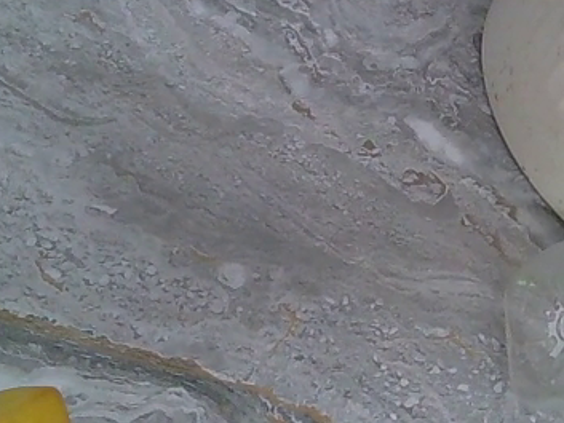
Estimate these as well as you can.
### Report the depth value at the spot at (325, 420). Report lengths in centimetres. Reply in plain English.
The spot at (325, 420) lies at roughly 22.7 cm from the camera.

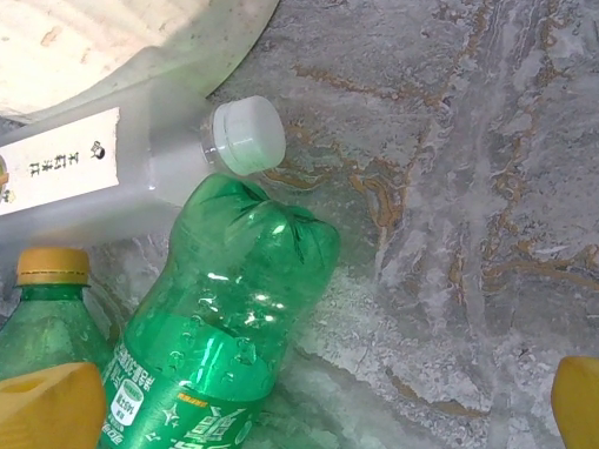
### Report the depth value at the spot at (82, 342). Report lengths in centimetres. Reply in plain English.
The spot at (82, 342) lies at roughly 21.3 cm from the camera.

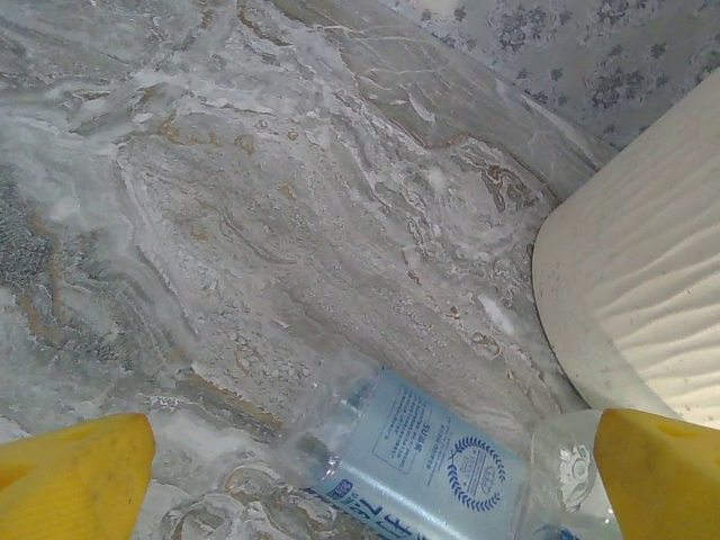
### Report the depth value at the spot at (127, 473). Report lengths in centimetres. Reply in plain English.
The spot at (127, 473) lies at roughly 8.6 cm from the camera.

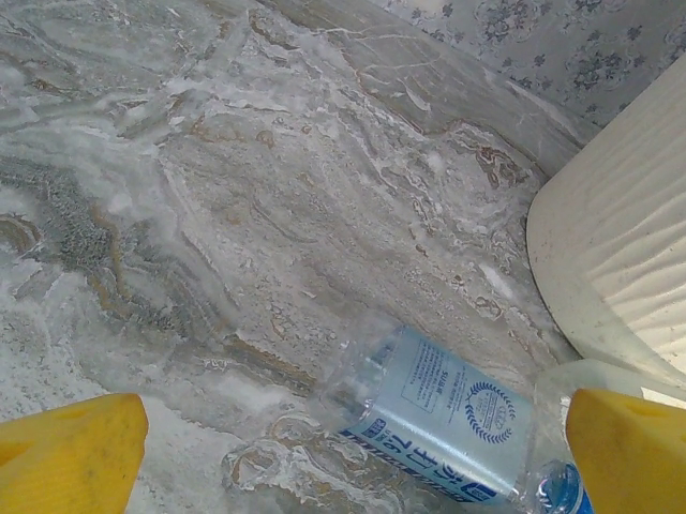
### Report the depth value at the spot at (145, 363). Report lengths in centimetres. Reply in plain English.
The spot at (145, 363) lies at roughly 21.4 cm from the camera.

